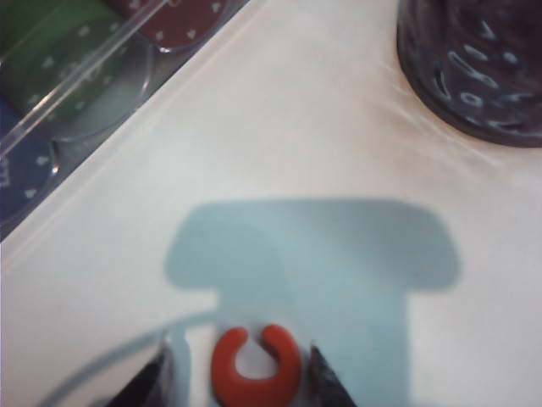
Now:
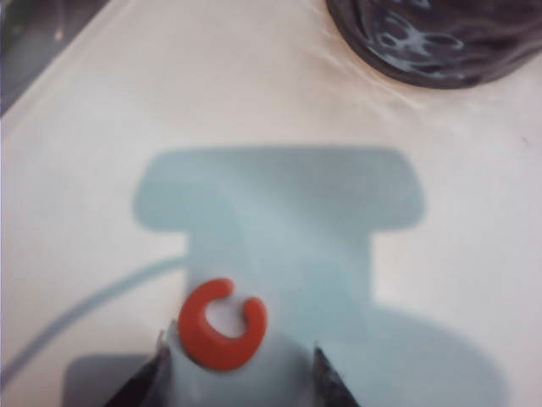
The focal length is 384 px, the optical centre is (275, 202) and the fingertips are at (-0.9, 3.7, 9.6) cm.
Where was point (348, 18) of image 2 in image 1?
[425, 77]
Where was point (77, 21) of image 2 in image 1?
[162, 75]
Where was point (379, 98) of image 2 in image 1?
[455, 154]
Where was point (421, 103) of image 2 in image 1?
[498, 161]
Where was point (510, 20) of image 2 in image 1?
out of view
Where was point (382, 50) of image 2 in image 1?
[462, 109]
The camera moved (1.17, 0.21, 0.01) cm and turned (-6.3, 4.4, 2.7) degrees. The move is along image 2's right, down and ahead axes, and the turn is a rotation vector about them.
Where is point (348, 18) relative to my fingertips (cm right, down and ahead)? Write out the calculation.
In image 1: (425, 77)
Lens distortion: small
Corrected for the turn = (425, 77) rotated by (6.3, -4.4, -2.7) degrees = (391, 26)
Parallax in x = 391 − 348 = 43 px
Pixels from centre = 391 − 275 = 116 px
Depth = (focal length × move right − pixels from centre × move ahead) ÷ parallax = (384 × 1.17 − 116 × 0.01) ÷ 43 = (449.28 − 1.16) ÷ 43 = 448.12 ÷ 43 = 10.4 cm
Right of the camera = (x − centre x) × depth ÷ focal length = (348 − 275) × 10.4 ÷ 384 = 2.0 cm
Down from the camera = (y − centre y) × depth ÷ focal length = (18 − 202) × 10.4 ÷ 384 = -5.0 cm
From the fingertips = (right, down, depth) − fingertips = (2.0, -5.0, 10.4) − (-0.9, 3.7, 9.6) = (2.9, -8.7, 0.8) cm
Would closing now pinch that exact spot? no
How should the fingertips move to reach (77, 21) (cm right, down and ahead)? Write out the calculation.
In image 1: (162, 75)
Lens distortion: small
Corrected for the turn = (162, 75) rotated by (6.3, -4.4, -2.7) degrees = (116, 29)
Parallax in x = 116 − 77 = 39 px
Pixels from centre = 116 − 275 = -159 px
Depth = (focal length × move right − pixels from centre × move ahead) ÷ parallax = (384 × 1.17 − (-159) × 0.01) ÷ 39 = (449.28 − (-1.59)) ÷ 39 = 450.87 ÷ 39 = 11.6 cm
Right of the camera = (x − centre x) × depth ÷ focal length = (77 − 275) × 11.6 ÷ 384 = -6.0 cm
Down from the camera = (y − centre y) × depth ÷ focal length = (21 − 202) × 11.6 ÷ 384 = -5.5 cm
From the fingertips = (right, down, depth) − fingertips = (-6.0, -5.5, 11.6) − (-0.9, 3.7, 9.6) = (-5.1, -9.2, 2.0) cm
Would closing now pinch that exact spot? no
